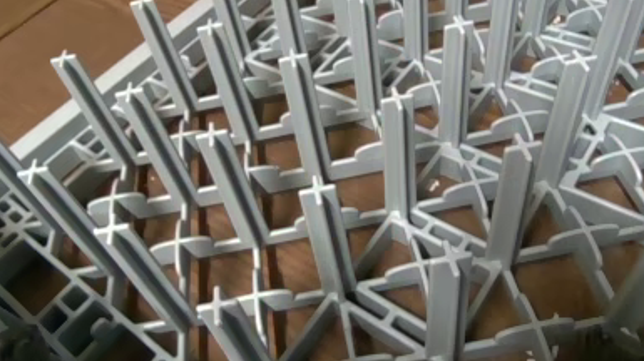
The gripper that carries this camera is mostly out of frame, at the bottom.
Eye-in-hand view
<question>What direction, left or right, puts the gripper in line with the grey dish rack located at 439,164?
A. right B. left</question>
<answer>A</answer>
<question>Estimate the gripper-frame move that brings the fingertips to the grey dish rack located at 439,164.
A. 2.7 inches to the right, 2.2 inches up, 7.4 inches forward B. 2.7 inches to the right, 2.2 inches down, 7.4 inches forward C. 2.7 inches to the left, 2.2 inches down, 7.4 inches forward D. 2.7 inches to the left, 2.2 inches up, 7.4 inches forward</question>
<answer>B</answer>
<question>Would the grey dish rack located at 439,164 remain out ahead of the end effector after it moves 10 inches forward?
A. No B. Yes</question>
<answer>A</answer>
